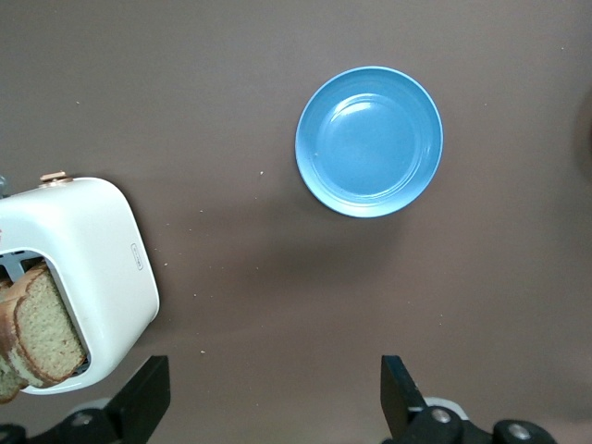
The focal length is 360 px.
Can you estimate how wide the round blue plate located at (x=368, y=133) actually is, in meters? 0.195 m
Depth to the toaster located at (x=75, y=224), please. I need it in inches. 14.8 in
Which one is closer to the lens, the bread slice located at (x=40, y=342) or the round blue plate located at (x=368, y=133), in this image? the bread slice
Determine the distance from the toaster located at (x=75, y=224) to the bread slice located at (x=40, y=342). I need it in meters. 0.120 m
